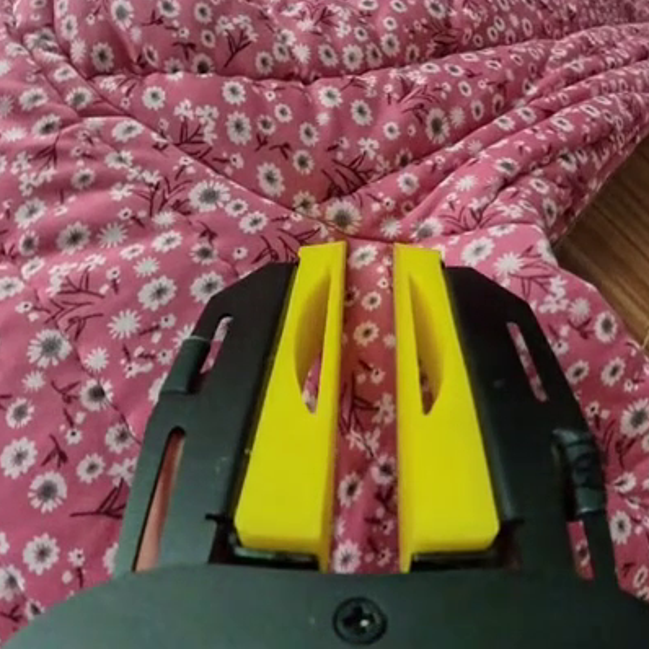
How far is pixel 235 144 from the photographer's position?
207 mm

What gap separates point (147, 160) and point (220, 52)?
0.259 feet

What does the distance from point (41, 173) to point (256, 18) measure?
145 millimetres

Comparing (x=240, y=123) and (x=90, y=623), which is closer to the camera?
(x=90, y=623)

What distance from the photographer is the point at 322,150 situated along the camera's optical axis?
0.214 meters

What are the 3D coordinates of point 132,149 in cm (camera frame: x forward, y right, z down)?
(19.5, -9.1, -7.9)

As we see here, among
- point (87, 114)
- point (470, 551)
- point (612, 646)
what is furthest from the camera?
point (87, 114)

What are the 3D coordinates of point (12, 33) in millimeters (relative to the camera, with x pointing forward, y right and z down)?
(191, -181, -155)

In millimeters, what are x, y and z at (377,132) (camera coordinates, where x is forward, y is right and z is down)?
(220, 26, -97)

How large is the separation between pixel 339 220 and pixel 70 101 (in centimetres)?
15.1

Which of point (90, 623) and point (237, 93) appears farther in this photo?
point (237, 93)

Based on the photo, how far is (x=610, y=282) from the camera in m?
0.258

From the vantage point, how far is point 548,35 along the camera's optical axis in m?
0.281

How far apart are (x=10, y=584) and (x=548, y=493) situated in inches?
6.52

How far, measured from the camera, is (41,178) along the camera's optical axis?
0.572 ft

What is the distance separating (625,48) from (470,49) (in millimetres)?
163

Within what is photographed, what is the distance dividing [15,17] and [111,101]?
3.81 inches

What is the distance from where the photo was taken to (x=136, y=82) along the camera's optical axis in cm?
20.8

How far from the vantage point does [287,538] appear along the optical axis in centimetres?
6.6

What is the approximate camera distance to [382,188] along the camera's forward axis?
21.3 centimetres

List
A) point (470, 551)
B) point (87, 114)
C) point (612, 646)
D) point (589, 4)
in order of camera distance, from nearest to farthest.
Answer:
point (612, 646) < point (470, 551) < point (87, 114) < point (589, 4)

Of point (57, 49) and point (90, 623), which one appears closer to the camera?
point (90, 623)

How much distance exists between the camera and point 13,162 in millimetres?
173
